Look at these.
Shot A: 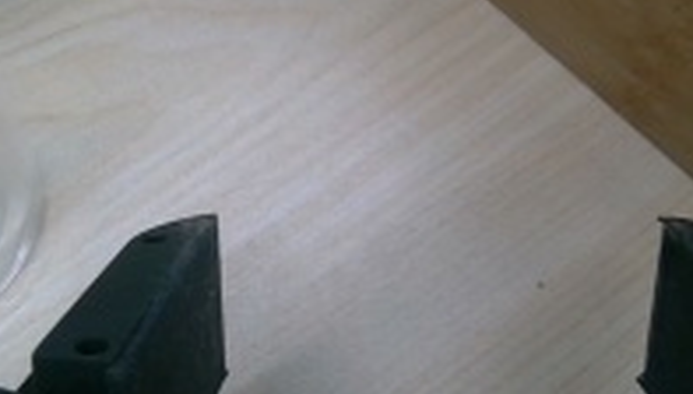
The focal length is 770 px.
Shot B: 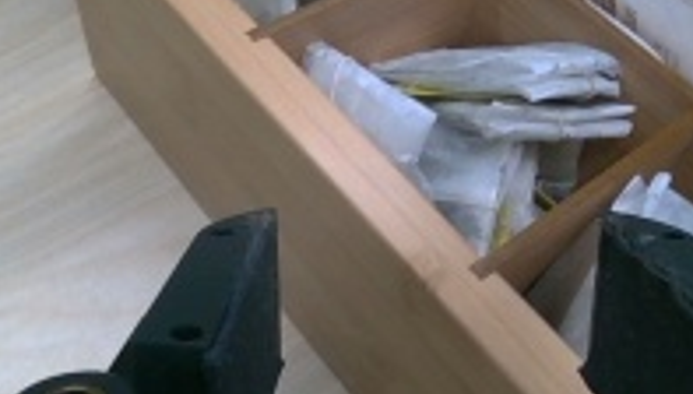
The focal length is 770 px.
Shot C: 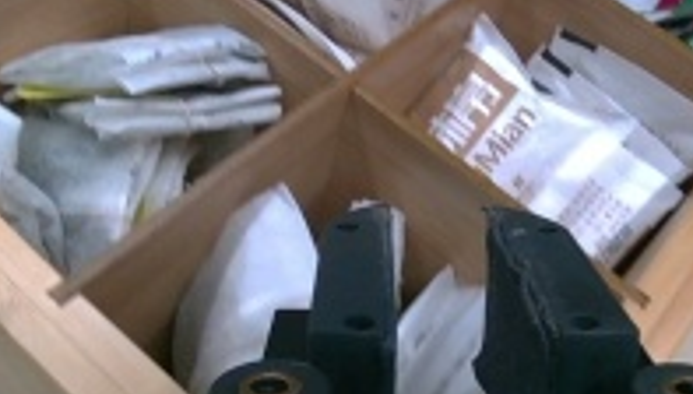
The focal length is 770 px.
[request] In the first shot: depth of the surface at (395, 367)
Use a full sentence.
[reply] Judging by eye, the surface at (395, 367) is 4.5 in from the camera.
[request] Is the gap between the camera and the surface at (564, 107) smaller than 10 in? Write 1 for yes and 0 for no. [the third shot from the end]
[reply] 1
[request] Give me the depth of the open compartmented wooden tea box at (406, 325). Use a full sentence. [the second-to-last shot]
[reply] The picture puts the open compartmented wooden tea box at (406, 325) at a depth of 5.8 in.
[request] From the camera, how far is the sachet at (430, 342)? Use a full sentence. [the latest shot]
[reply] The distance from the camera to the sachet at (430, 342) is 5.3 in.
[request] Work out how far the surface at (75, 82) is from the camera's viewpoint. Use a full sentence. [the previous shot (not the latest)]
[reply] The surface at (75, 82) appears at a camera distance of 9.9 in.
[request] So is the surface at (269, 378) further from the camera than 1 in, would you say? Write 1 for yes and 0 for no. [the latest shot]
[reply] 1
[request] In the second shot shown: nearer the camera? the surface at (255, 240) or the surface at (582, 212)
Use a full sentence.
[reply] The surface at (255, 240) and the surface at (582, 212) differ in depth, and the closer of them is the surface at (255, 240).
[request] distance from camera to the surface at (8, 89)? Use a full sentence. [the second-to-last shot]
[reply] The z-distance from the camera to the surface at (8, 89) is 9.8 in.
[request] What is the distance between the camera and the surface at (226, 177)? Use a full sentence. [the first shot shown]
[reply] The range from the camera to the surface at (226, 177) is 5.3 in.
